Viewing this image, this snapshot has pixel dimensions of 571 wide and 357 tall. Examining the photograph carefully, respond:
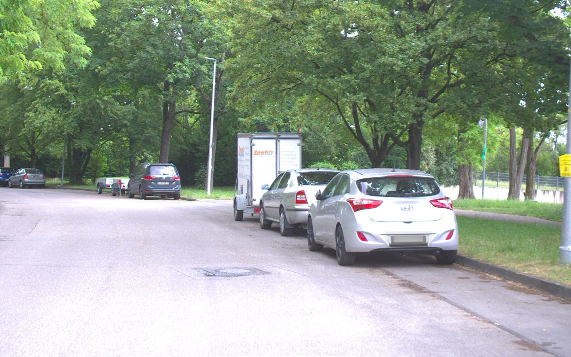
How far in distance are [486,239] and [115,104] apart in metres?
52.4

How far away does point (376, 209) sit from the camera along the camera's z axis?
15.0 meters

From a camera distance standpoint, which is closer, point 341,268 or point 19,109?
point 341,268

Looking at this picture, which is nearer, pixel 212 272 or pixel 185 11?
pixel 212 272

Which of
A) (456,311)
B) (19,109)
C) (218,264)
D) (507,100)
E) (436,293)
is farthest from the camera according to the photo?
(19,109)

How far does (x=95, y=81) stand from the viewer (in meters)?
61.7

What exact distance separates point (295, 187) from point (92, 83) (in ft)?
134

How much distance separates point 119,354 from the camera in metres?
8.28

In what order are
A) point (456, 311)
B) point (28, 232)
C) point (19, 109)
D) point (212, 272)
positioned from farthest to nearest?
point (19, 109) > point (28, 232) > point (212, 272) > point (456, 311)

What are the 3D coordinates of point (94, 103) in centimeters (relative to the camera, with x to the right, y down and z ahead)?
(-1127, -424, 6077)

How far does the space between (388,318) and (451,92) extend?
1838 cm

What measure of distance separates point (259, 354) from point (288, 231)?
1495 cm

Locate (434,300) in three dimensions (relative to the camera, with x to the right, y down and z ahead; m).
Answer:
(1.73, 1.44, 11.74)

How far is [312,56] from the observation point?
27081mm

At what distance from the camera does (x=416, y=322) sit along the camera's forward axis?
1015 cm

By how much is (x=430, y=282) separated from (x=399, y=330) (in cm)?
387

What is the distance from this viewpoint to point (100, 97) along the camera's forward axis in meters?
62.9

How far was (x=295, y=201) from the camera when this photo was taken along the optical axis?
71.2 feet

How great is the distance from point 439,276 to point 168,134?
193 feet

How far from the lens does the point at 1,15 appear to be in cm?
2620

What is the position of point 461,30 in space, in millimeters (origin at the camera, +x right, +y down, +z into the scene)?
(4209, -3397, 24143)

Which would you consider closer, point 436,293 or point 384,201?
point 436,293

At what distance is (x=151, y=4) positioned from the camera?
45.4 meters
